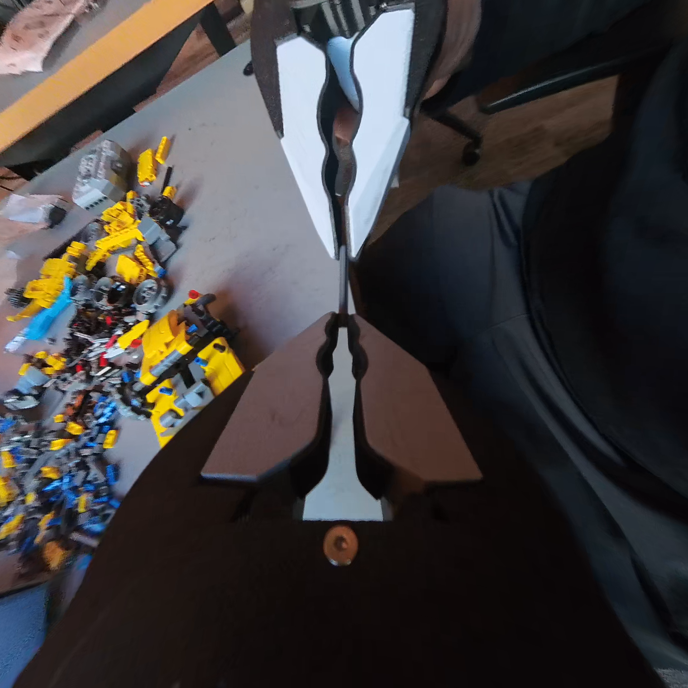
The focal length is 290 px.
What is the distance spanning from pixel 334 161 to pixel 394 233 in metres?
0.246

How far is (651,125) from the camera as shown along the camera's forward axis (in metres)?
0.160

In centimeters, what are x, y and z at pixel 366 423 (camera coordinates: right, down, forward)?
(0.6, 2.1, 7.7)

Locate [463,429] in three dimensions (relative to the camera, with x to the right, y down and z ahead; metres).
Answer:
(0.031, 0.022, 0.075)

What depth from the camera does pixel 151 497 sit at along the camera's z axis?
2.39 inches

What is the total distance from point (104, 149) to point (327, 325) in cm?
48.0

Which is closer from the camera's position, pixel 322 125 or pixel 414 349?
pixel 322 125

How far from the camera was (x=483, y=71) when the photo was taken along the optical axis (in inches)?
8.52

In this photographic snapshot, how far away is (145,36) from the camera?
398mm

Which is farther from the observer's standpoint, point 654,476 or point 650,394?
point 654,476

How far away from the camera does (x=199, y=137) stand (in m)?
0.382

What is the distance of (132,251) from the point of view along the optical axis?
0.351m

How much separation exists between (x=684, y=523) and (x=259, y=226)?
0.387 m

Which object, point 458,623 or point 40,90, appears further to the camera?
point 40,90

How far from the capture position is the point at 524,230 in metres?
0.276

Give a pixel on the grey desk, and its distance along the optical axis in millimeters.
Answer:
(242,223), 299 millimeters

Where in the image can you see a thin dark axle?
(342, 283)

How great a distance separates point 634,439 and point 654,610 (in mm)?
107

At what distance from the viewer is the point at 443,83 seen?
0.202 m
